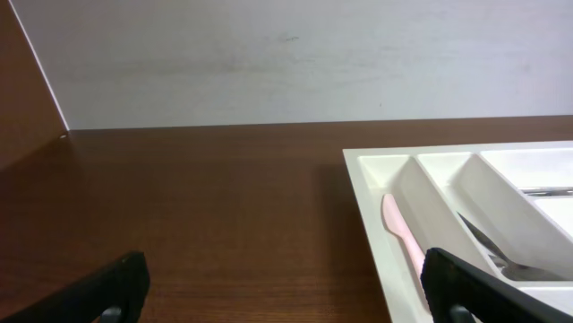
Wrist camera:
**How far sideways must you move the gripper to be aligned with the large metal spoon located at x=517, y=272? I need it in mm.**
220 mm to the right

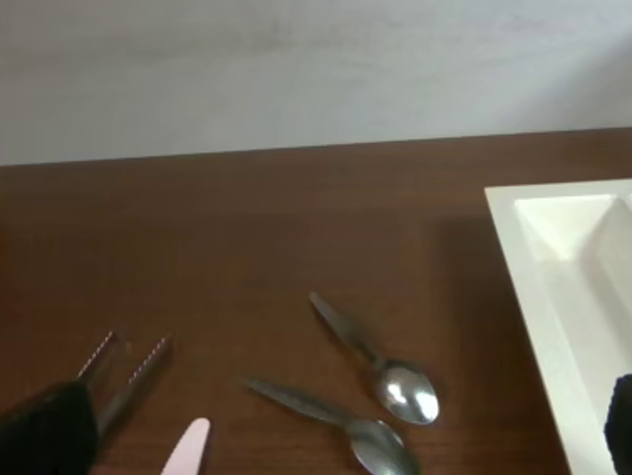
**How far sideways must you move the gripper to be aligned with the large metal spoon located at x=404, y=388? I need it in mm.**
27 mm to the right

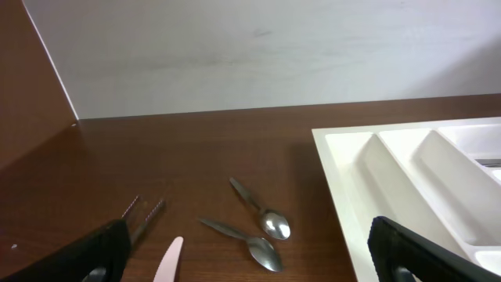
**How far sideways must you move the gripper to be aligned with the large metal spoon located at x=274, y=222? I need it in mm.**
27 mm to the right

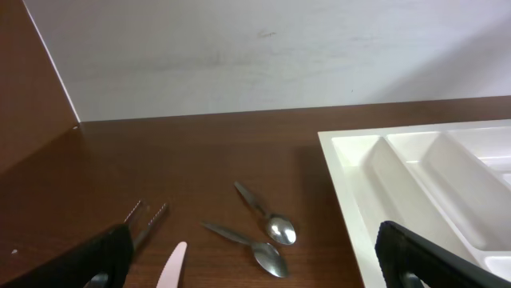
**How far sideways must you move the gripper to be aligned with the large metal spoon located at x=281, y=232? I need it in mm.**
29 mm to the right

